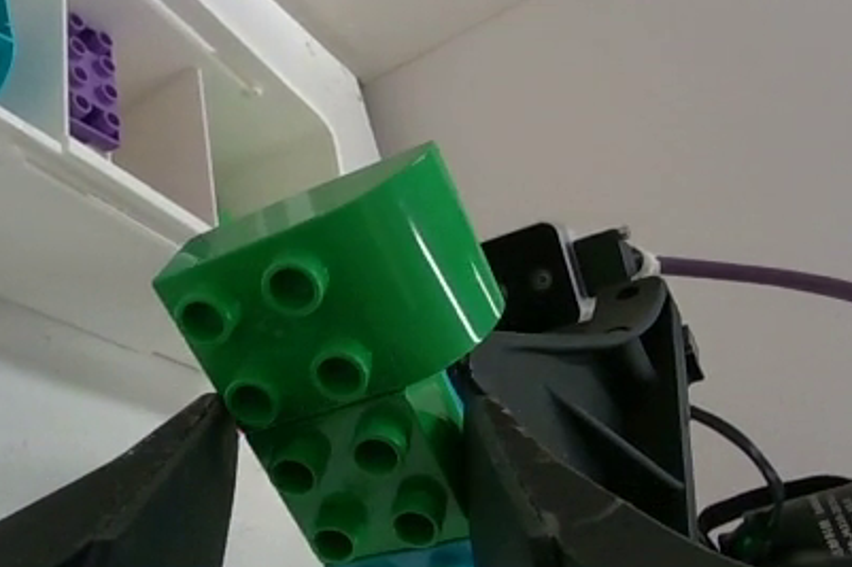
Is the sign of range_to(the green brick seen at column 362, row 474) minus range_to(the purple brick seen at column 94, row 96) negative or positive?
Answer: negative
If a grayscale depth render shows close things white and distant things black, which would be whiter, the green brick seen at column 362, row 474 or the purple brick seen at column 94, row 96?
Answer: the green brick
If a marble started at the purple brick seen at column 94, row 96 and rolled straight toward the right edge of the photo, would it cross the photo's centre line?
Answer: yes
